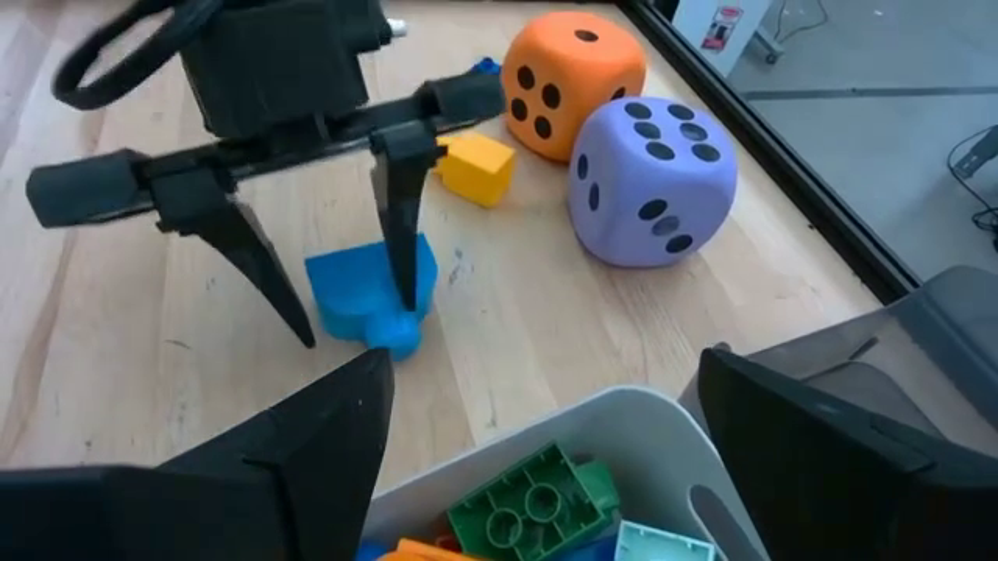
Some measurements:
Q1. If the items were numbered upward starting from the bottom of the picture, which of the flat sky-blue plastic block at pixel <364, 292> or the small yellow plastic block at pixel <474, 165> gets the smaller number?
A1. the flat sky-blue plastic block

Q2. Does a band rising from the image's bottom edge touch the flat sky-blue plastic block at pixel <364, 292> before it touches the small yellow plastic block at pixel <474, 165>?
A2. yes

